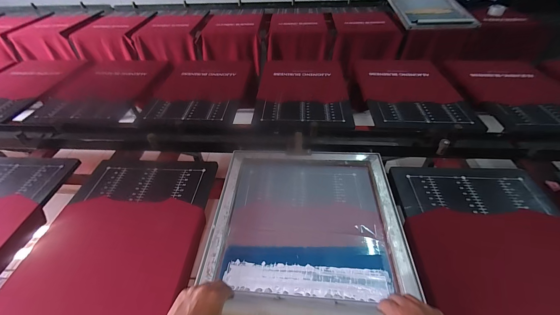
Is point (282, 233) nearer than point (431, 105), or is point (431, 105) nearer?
point (282, 233)

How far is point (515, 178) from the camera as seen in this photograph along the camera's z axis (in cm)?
71.5

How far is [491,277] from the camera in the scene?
1.686 feet

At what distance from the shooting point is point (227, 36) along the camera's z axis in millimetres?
1703

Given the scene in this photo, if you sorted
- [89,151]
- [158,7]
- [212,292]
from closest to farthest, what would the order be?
1. [212,292]
2. [89,151]
3. [158,7]

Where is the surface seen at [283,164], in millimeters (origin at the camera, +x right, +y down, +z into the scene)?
(10, 23, 769)

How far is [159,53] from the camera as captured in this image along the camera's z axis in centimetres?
168.8

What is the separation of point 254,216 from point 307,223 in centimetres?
14.5

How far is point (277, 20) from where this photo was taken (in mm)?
1756

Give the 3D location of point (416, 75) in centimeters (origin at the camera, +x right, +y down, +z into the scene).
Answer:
(63.8, -38.3, 115.7)

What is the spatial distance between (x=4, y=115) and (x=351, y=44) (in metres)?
1.89

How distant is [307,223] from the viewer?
0.67m

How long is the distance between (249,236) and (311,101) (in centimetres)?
62.5

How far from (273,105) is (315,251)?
63.3cm

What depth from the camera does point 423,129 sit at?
84.8cm

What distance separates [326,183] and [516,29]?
1749 millimetres

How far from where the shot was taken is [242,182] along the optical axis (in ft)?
2.39

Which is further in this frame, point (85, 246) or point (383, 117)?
point (383, 117)

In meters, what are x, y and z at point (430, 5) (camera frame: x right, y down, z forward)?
(1.054, -1.069, 1.735)

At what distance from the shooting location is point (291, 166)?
0.76m

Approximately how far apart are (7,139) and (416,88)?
1.55m

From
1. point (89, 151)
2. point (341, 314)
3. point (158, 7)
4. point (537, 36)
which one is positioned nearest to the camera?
point (341, 314)

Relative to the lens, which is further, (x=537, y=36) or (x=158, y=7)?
(x=158, y=7)
